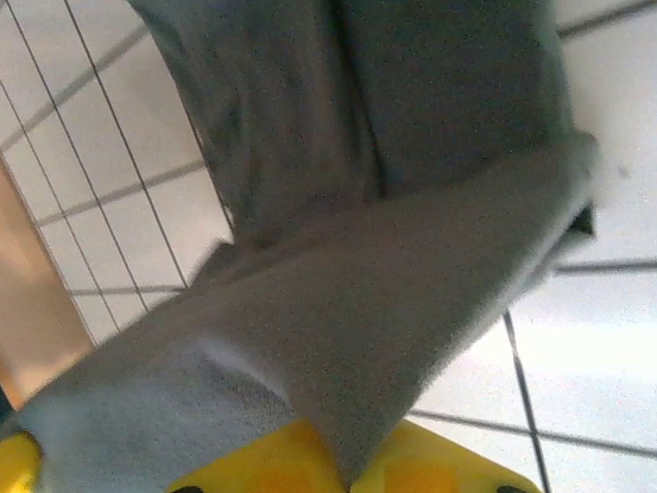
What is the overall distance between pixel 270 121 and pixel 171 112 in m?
0.11

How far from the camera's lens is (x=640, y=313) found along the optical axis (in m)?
0.20

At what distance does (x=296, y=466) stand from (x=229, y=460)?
0.01 m

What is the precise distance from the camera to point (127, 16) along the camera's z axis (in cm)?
34.3

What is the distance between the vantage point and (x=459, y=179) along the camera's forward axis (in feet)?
0.71

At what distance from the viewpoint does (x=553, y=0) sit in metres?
0.18

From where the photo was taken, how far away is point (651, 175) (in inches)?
7.13

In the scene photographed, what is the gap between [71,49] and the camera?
40.6 cm

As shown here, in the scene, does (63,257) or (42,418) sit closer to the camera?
(42,418)

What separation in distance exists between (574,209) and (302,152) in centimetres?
15.7

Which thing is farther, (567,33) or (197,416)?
(567,33)

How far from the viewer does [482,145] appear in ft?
0.69

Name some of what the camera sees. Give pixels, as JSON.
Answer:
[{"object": "grey fabric", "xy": [361, 282]}]

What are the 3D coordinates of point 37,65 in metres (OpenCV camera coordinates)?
(-0.277, -0.172, 0.454)

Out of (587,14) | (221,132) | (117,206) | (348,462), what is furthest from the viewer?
(117,206)

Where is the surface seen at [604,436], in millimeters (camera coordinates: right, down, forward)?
(142, 98, 233)

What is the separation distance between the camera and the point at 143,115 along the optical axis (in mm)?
379

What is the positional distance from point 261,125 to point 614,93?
0.19m
